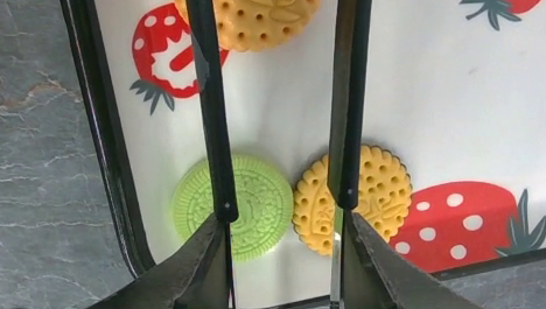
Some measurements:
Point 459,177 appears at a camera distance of 209 mm.
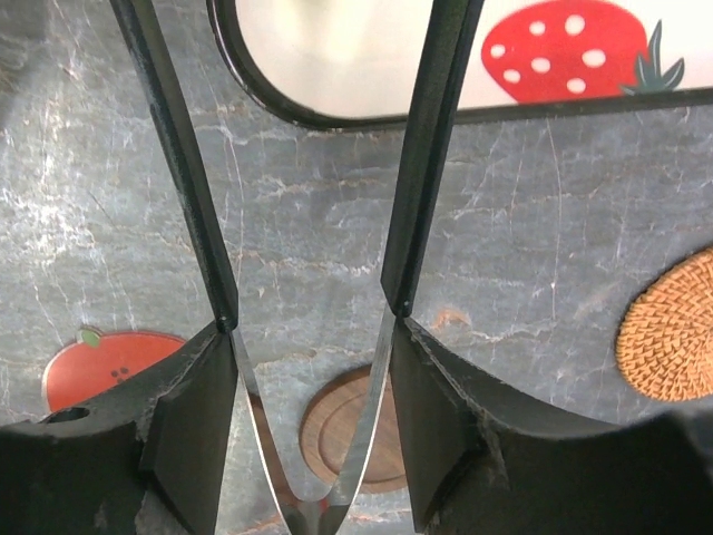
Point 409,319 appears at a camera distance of 137 mm.
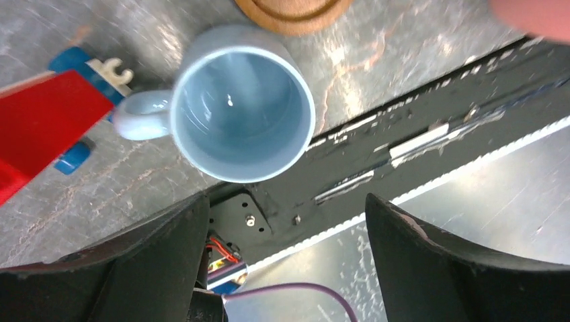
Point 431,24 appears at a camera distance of 261 mm.
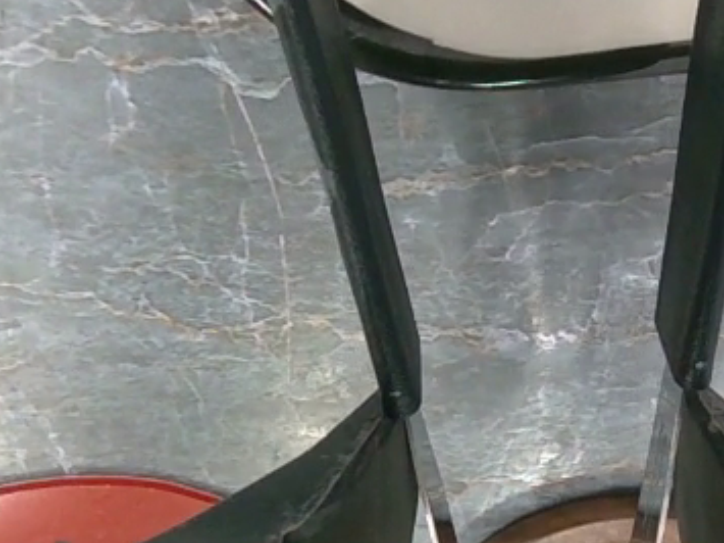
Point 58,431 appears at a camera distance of 199 mm.
